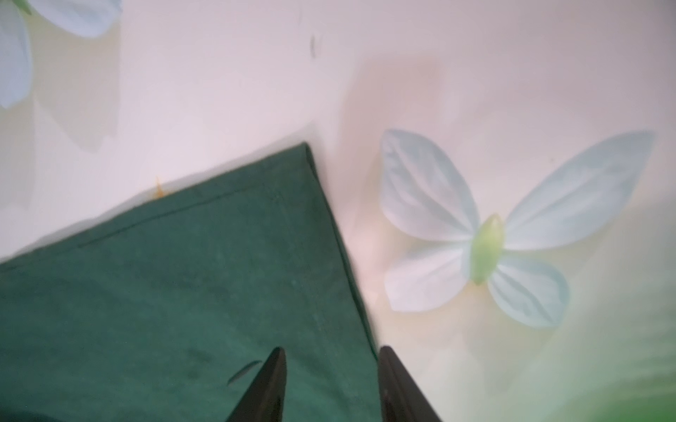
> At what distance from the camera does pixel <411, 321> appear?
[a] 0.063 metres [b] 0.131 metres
b
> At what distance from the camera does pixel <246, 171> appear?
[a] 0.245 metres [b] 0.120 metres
b
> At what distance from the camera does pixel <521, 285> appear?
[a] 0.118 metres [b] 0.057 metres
a
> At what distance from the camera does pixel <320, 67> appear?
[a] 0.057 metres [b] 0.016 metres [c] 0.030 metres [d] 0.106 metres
d
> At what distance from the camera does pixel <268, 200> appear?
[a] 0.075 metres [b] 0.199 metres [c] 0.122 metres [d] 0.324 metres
c
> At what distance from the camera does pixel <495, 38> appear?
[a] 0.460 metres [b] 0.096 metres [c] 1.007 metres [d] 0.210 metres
b
